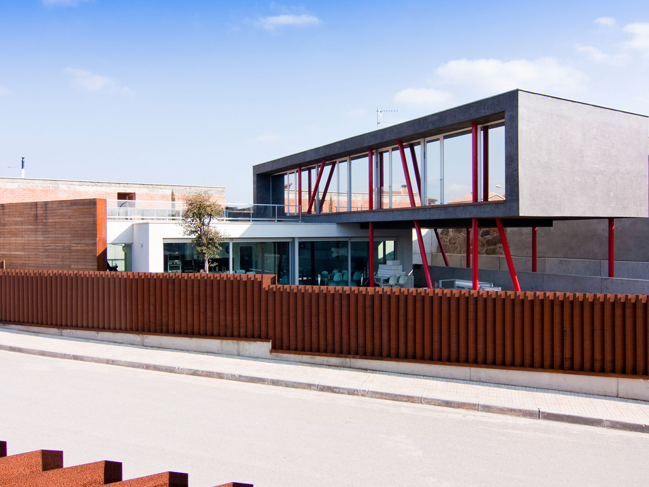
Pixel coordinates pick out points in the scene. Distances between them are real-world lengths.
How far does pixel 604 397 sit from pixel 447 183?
31.7 feet

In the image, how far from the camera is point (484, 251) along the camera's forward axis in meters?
31.6

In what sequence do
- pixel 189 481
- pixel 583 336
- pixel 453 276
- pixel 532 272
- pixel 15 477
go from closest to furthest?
pixel 15 477
pixel 189 481
pixel 583 336
pixel 532 272
pixel 453 276

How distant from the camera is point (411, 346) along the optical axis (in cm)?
973

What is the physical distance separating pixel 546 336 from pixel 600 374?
3.34ft

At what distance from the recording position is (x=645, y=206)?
56.6ft

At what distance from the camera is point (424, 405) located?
828 cm

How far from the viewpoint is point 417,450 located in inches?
251

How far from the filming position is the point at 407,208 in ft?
59.4

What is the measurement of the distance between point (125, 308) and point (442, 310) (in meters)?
7.59

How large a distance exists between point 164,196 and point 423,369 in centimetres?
3251

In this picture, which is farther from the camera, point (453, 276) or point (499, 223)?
point (453, 276)

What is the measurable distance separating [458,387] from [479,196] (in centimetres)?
886

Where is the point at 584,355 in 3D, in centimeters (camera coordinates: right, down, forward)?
(449, 193, 877)

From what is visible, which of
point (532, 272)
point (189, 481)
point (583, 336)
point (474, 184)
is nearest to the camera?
point (189, 481)

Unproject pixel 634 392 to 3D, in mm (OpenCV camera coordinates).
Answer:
(5167, 2478, 8491)

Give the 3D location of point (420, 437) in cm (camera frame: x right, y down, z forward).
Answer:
(129, 262, 680)

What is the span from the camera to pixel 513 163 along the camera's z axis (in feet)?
45.9

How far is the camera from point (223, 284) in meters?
11.2

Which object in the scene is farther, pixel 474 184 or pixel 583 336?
pixel 474 184

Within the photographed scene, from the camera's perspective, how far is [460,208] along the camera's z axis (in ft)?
52.9

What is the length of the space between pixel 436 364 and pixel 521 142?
24.3ft

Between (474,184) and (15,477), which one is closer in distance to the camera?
(15,477)
